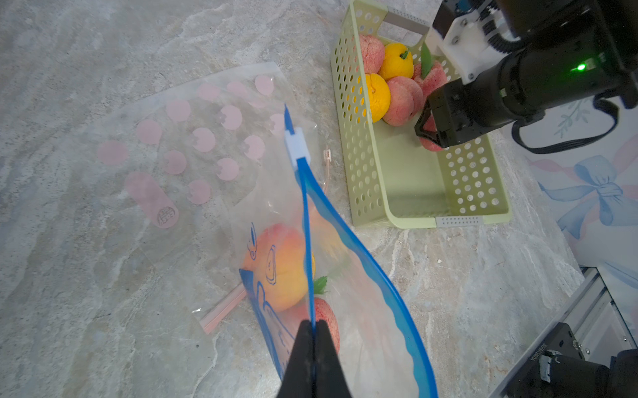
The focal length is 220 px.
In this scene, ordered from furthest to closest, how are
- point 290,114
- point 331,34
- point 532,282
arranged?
point 532,282
point 331,34
point 290,114

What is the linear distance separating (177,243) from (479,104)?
35.0 cm

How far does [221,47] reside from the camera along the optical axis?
0.30 metres

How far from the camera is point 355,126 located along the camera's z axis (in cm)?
28.6

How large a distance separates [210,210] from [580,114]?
0.72 meters

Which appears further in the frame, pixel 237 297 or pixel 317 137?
pixel 317 137

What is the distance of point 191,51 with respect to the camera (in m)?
0.28

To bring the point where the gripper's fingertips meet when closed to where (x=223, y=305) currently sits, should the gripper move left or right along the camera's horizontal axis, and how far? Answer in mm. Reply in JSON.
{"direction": "left", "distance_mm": 92}

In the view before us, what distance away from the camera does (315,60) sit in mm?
349

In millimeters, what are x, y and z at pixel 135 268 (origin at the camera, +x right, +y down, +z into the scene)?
(-166, 58, 207)

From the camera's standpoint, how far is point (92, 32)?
0.797 feet

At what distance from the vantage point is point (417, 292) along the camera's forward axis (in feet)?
1.02

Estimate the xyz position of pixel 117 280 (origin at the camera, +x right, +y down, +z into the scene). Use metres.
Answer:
(-0.177, 0.066, 0.200)

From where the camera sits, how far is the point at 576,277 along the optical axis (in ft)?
1.52

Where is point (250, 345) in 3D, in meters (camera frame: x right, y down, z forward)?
(-0.064, 0.135, 0.225)

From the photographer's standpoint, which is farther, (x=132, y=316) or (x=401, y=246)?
(x=401, y=246)

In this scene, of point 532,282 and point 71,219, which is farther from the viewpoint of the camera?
point 532,282

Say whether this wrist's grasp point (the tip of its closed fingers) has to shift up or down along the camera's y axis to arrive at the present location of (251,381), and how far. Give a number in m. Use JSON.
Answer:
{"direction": "down", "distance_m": 0.114}

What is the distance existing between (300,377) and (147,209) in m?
0.23

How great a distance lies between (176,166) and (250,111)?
106 mm

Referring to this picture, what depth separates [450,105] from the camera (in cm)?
26.2

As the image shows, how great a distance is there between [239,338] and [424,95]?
1.319 feet

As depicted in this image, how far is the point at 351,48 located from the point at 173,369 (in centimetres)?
38.4

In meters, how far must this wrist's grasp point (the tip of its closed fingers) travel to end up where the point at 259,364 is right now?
0.17

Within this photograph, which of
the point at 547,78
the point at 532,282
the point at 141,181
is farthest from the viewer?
the point at 532,282

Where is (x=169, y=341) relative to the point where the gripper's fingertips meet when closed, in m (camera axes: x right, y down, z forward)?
(-0.132, 0.069, 0.108)

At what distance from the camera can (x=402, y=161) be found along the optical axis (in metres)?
0.36
